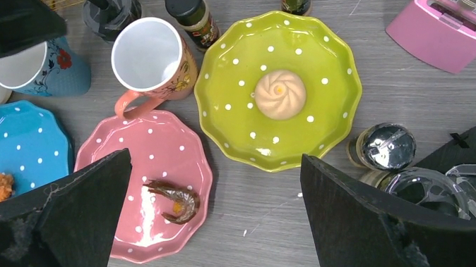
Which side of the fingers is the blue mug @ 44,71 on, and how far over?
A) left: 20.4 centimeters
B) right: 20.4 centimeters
A
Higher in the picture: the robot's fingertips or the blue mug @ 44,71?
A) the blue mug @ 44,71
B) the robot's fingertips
A
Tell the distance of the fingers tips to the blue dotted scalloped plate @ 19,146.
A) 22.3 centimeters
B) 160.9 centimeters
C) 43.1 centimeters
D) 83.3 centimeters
C
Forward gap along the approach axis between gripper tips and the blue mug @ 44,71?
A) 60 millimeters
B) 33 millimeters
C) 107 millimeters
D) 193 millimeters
D
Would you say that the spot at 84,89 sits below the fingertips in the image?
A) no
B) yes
A
